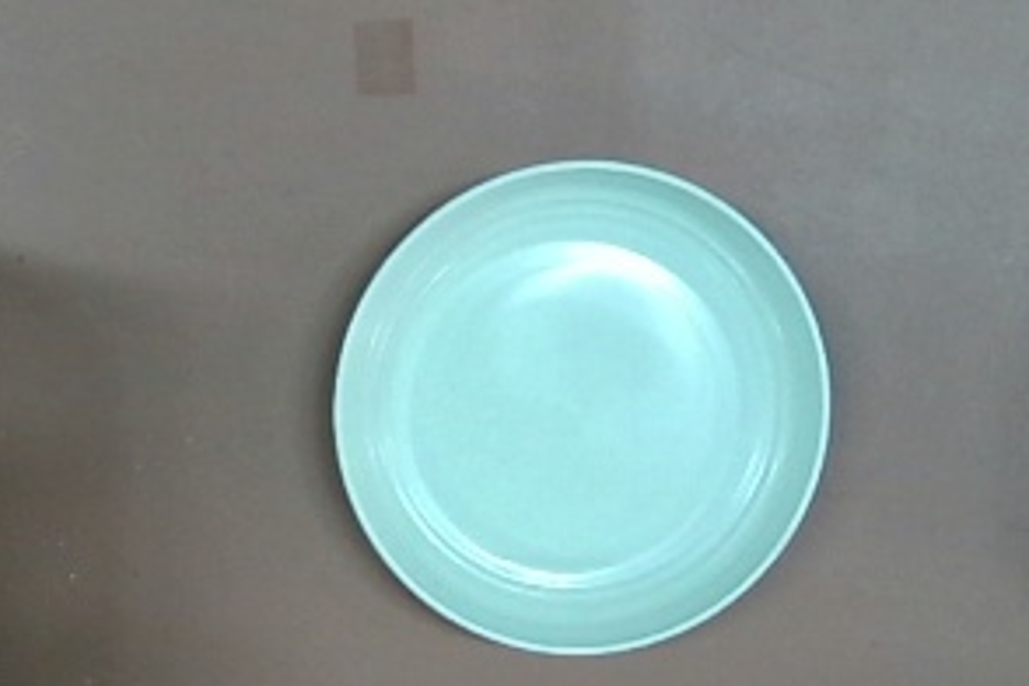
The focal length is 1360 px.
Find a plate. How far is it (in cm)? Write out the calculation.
Position in the image: (586, 372)
Edges: (334, 407), (827, 407)
Span in the image = 827 - 334 = 493 px
Actual span ~ 19.9 cm
Distance = focal length * actual span / span in the image = 1360 * 19.9 / 493 = 54.9 cm
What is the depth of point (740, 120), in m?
0.556
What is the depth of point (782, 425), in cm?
55.4
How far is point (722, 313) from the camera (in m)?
0.551
